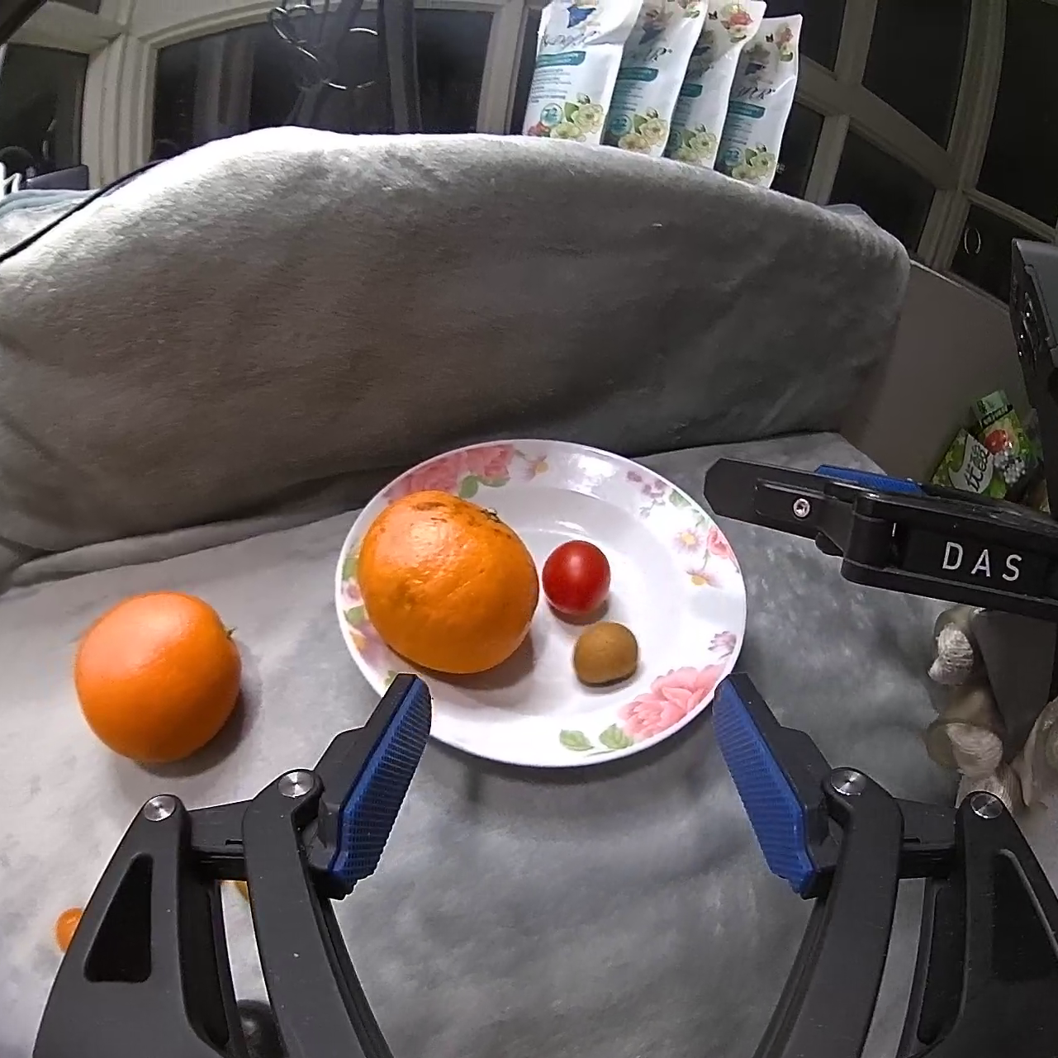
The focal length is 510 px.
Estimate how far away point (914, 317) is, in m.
0.367
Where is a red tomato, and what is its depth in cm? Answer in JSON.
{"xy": [575, 576], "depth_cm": 21.4}
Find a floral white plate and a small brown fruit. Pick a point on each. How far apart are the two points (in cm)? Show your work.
Floral white plate: at (665, 504), depth ≈ 26.0 cm
Small brown fruit: at (604, 652), depth ≈ 19.8 cm
Offset across the image ≈ 7.3 cm
Depth offset = 26.0 − 19.8 = 6.2 cm
Total distance = √(offset across the image² + depth offset²) = √(7.3² + 6.2²) = 9.6 cm
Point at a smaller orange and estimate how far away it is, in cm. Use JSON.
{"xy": [157, 676], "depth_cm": 12.6}
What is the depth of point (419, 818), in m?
0.159
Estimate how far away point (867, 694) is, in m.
0.219
